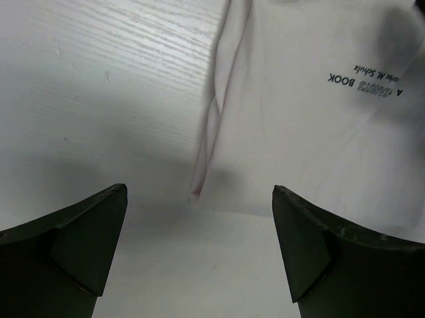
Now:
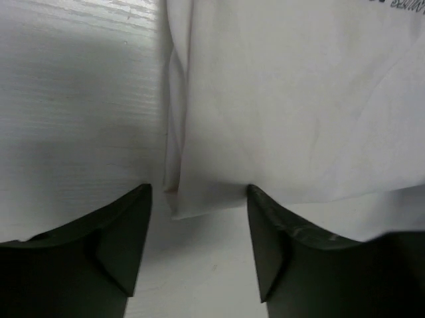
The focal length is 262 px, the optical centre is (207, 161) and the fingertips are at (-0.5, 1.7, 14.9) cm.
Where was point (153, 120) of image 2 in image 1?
[190, 147]
